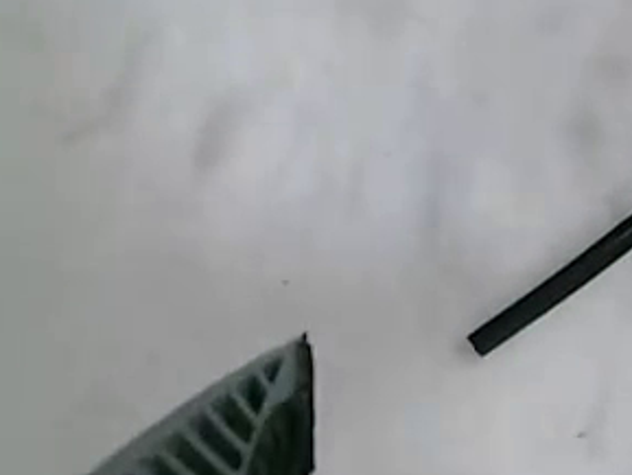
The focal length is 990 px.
[request] What is the distance between the camera and the point at column 49, row 316? Roughly is fine. Don't use digits.
[reply] one hundred sixty-four millimetres
[request] is the point at column 333, row 171 further away than 80 millimetres from cam
Answer yes or no.
[reply] yes
[request] Tell me the distance between the point at column 429, row 31 and the point at column 333, row 171. Roughly is fine. Don't use digits.
[reply] twenty-seven millimetres
[request] Find the depth of the point at column 27, row 397. Roughly is fine. Don't use digits.
[reply] one hundred sixty-three millimetres
[request] The point at column 116, row 143 to the point at column 49, row 316, how far? Roughly is fine. Don't use digits.
[reply] thirty millimetres
[request] Camera distance of the point at column 250, row 97? Roughly is fine. Don't use digits.
[reply] one hundred sixty-one millimetres
